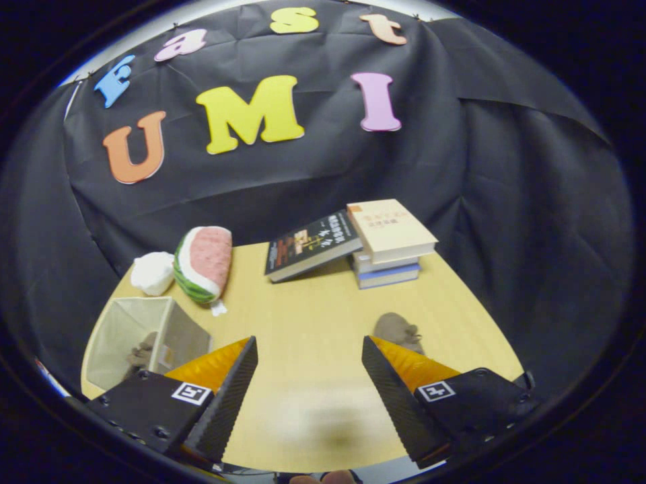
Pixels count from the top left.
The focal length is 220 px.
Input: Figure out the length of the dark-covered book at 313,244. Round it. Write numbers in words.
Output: twenty-six centimetres
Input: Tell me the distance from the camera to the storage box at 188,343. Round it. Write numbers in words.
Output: thirty-two centimetres
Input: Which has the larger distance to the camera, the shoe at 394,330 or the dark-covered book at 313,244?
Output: the dark-covered book
